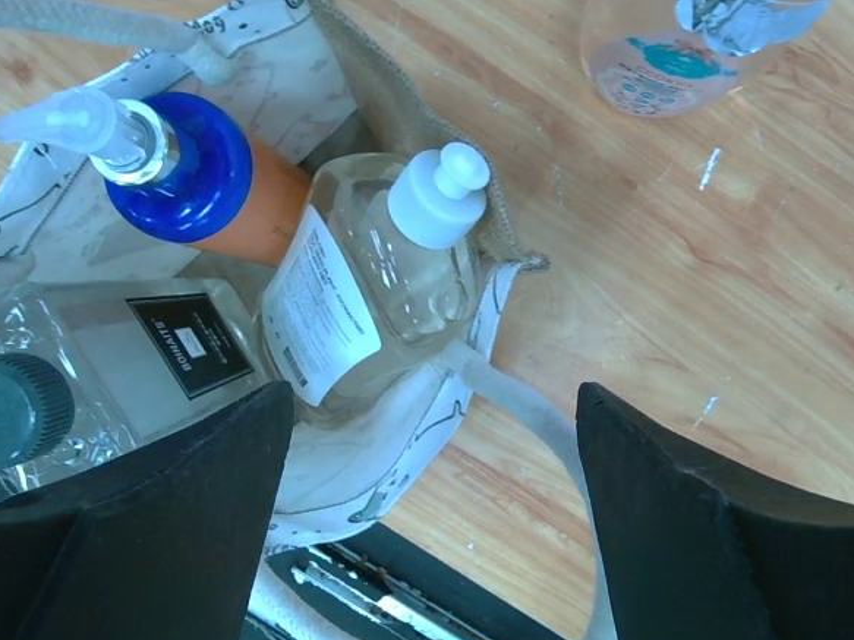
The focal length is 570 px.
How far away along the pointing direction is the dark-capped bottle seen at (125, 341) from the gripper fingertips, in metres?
Looks like 0.055 metres.
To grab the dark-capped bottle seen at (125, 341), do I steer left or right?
Left, no doubt.
